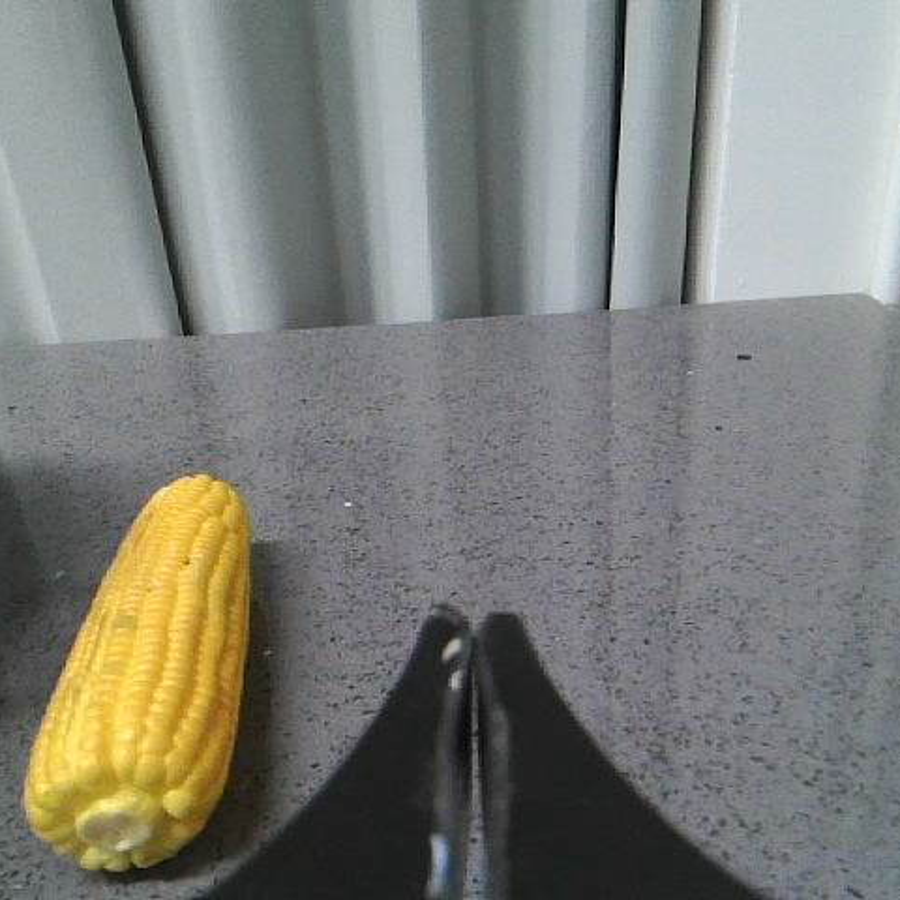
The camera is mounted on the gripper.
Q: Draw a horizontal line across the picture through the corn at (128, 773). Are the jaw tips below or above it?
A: above
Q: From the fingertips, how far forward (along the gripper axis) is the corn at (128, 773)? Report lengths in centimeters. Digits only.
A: 8.6
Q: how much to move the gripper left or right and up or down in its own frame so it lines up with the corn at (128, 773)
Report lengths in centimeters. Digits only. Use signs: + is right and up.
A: (-8.3, -8.8)
